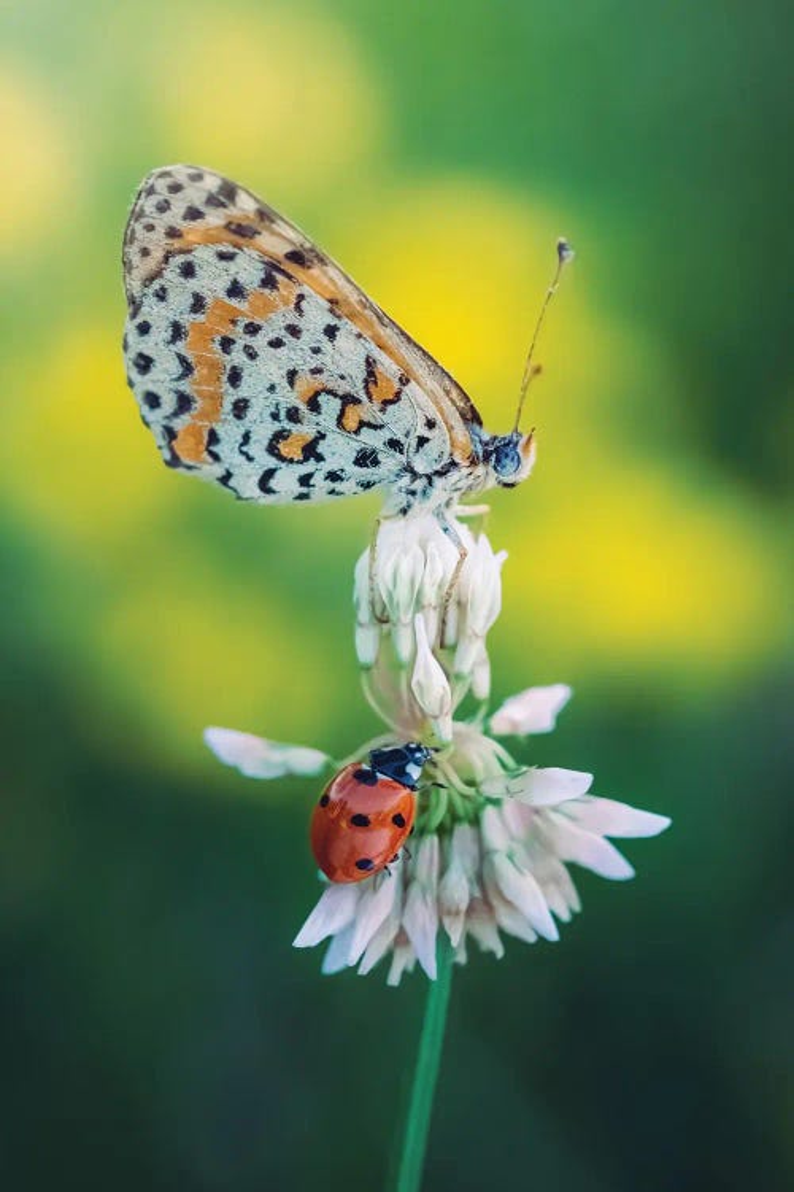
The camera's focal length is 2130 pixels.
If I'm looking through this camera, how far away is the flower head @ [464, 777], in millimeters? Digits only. 104
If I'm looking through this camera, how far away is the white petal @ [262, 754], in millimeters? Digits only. 106
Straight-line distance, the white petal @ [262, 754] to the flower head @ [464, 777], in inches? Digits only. 0.4
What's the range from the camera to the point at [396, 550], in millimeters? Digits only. 105
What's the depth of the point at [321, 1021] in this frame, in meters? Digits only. 0.139
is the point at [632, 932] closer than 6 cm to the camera No
